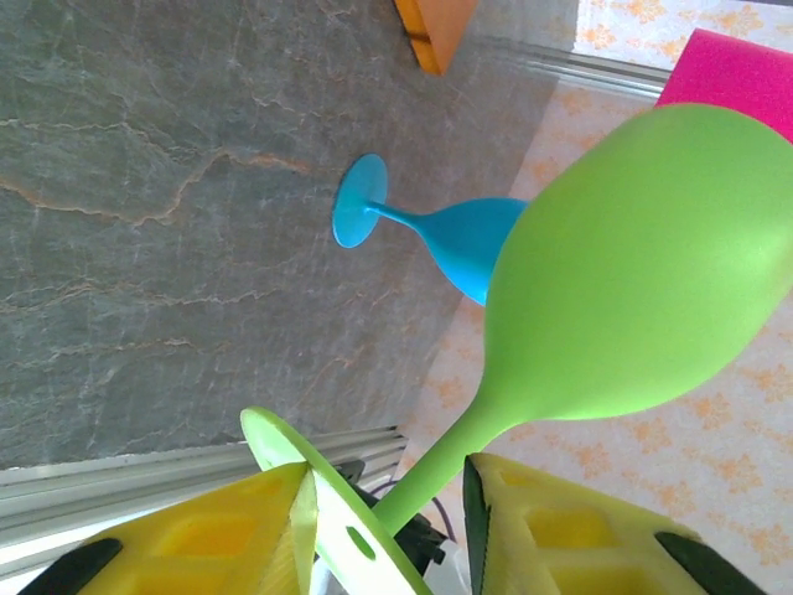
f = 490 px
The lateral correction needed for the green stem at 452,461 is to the right.
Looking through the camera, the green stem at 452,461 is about 11 cm away.
